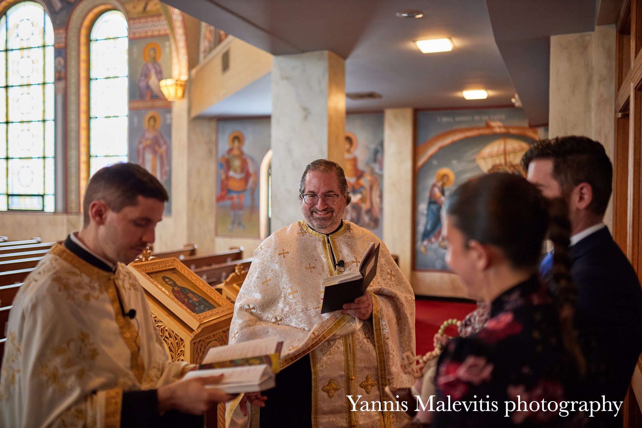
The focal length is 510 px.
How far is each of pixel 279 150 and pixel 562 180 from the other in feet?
13.9

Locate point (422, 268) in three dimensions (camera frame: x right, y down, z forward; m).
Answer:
(2.04, 1.09, 10.21)

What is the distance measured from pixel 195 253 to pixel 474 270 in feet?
25.1

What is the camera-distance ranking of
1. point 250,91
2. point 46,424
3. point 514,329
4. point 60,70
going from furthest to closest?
point 60,70
point 250,91
point 46,424
point 514,329

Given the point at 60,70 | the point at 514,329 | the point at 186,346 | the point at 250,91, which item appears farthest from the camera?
the point at 60,70

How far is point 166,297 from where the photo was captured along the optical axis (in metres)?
3.24

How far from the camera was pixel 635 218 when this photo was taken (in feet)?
9.64

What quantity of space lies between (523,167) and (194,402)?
1434mm

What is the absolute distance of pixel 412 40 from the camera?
204 inches

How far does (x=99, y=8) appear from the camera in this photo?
12586 millimetres

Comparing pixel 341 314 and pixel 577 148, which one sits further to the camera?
pixel 341 314

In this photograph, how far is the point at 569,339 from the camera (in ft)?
3.88

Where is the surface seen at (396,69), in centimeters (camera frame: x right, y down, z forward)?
(99, -187, 660)

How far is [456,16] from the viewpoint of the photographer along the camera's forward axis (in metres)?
4.48

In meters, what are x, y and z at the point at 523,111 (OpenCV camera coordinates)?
(3.83, -1.93, 9.60)

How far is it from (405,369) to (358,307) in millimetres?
1181

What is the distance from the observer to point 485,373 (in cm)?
117

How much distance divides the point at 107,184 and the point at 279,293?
139 cm

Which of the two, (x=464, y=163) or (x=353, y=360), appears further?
(x=464, y=163)

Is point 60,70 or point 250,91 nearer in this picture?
point 250,91

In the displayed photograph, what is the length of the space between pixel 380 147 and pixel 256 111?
2672 mm

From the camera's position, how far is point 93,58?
12.8m

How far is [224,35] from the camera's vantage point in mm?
10289
